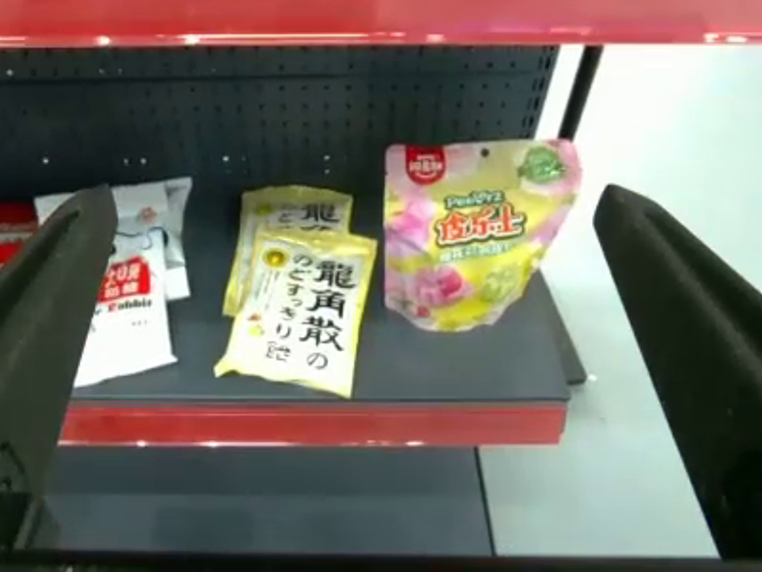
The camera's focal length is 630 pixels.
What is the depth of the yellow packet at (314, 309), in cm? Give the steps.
Actual size ≈ 11.5 cm
Edge pixels: (249, 298), (360, 318)
Size in pixels = √((360 - 249)² + (318 - 298)²) = 113 px
Depth = focal length × actual size / size in pixels = 630 × 11.5 / 113 = 64.1 cm
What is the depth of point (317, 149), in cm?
75.8
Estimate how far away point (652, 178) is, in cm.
154.2
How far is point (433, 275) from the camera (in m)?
0.598
